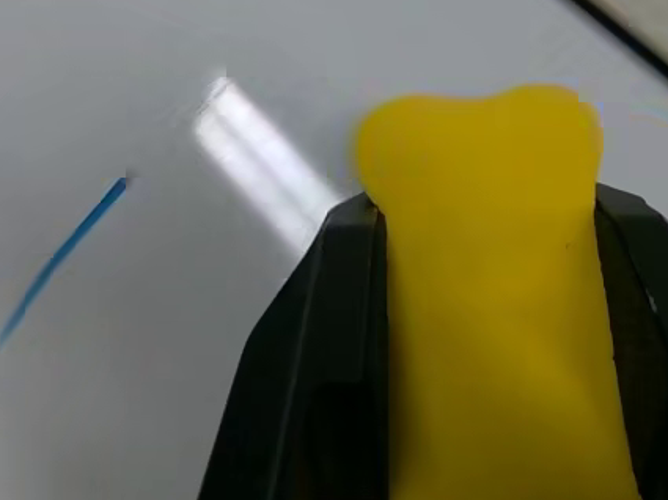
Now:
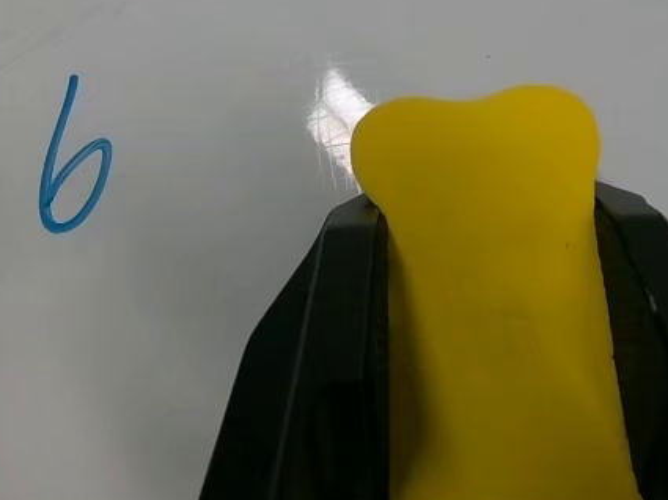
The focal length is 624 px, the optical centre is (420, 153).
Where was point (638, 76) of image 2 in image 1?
hidden
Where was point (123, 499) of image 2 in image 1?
out of view
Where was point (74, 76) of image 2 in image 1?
out of view
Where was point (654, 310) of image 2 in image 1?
on the gripper
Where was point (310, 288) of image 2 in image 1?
on the gripper
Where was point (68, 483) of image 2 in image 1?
out of view
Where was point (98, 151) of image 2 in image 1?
out of view
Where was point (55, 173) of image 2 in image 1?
out of view
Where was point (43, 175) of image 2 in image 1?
out of view
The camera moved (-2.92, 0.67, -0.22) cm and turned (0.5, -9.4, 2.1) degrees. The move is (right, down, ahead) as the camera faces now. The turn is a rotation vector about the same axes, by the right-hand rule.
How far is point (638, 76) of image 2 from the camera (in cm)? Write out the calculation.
Same point in image 1: hidden, so can't triangulate
Depth: about 11.8 cm
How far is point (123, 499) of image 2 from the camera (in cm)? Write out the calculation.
Same point in image 1: out of view, so can't triangulate
Depth: about 10.1 cm
